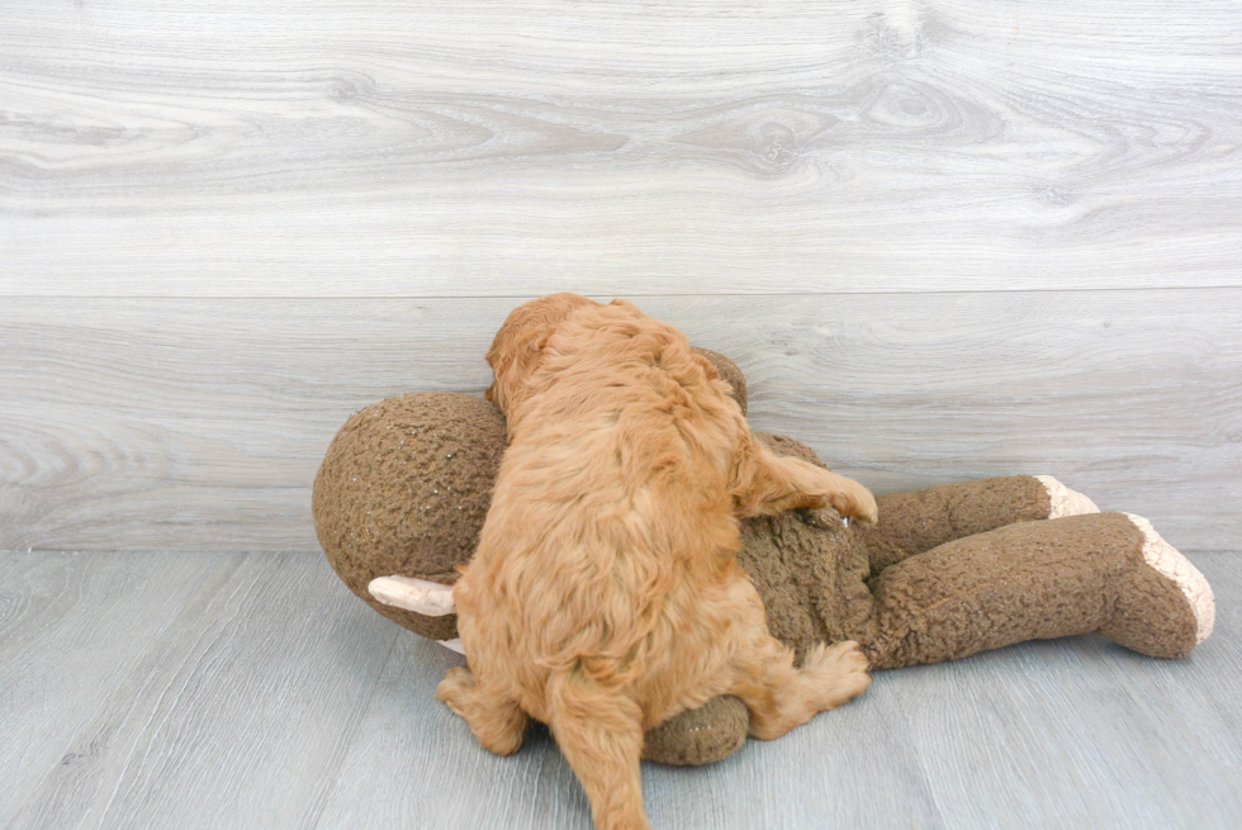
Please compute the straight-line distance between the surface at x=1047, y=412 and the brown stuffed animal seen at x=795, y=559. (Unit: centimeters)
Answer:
26.9 cm
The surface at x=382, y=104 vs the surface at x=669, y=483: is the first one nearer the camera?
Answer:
no
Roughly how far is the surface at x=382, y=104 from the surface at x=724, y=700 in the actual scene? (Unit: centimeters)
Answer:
46.9 cm
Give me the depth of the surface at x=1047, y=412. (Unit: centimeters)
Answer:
82.3 cm
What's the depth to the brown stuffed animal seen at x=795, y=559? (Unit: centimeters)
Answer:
68.8 cm
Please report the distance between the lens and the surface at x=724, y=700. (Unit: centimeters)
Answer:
62.5 cm
